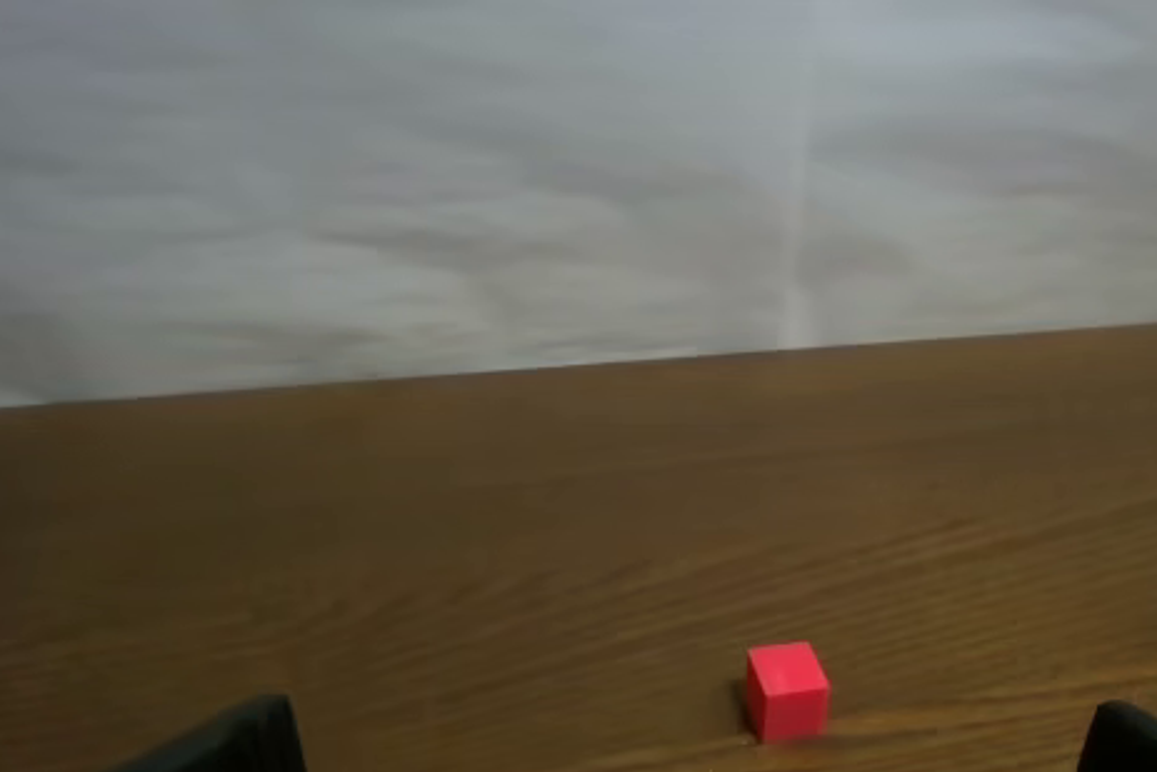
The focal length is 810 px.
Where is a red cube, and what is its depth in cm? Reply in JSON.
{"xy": [788, 688], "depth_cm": 31.2}
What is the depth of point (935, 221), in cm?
65.8
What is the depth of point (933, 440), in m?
0.543
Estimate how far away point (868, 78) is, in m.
0.590
